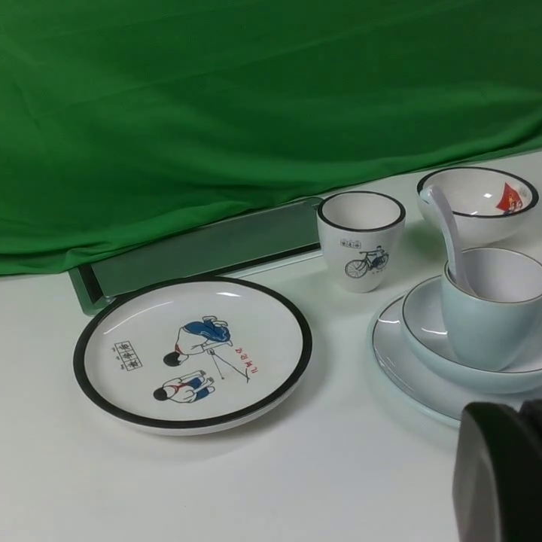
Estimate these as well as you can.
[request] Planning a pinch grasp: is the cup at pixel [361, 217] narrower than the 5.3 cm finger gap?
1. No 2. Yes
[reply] 1. No
